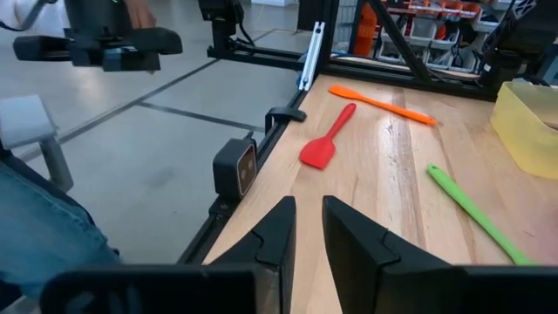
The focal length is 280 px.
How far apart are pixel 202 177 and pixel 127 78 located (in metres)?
1.713

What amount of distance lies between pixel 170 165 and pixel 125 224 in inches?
17.70

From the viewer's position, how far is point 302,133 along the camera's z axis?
0.415 meters

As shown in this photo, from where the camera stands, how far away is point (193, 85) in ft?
8.469

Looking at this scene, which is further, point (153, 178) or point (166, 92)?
point (166, 92)

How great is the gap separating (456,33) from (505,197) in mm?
1952

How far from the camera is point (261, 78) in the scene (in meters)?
2.846

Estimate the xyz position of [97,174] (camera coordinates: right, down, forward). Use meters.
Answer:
(-0.989, 0.088, 1.514)

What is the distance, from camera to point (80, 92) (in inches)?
92.60

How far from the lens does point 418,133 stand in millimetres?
436

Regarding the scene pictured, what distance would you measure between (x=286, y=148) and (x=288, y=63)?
1.090 ft

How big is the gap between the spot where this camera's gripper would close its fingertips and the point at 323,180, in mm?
224

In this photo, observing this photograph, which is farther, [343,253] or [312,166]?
[312,166]

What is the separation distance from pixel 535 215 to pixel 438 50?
1.974m

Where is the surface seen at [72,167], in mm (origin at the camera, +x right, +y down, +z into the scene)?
(-1154, 47, 1556)

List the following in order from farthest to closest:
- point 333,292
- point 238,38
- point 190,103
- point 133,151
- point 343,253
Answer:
1. point 190,103
2. point 133,151
3. point 238,38
4. point 333,292
5. point 343,253

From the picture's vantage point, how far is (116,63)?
0.343m

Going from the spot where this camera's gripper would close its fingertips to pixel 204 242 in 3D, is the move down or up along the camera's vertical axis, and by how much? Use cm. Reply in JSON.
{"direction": "down", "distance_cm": 5.6}

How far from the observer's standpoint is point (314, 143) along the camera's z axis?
38.4 cm

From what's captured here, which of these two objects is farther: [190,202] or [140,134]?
[140,134]

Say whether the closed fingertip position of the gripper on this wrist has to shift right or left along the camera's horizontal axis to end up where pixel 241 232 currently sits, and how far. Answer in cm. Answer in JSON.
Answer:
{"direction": "left", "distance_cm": 4.6}

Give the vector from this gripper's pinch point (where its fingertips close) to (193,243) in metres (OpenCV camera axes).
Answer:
(-0.088, 0.057, 0.140)

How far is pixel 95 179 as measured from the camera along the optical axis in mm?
1488

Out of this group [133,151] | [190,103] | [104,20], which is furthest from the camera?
[190,103]

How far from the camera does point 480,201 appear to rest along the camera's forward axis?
31.6 cm

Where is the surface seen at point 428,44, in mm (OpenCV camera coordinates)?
(1012, -782, 1915)

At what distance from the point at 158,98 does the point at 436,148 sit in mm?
2330
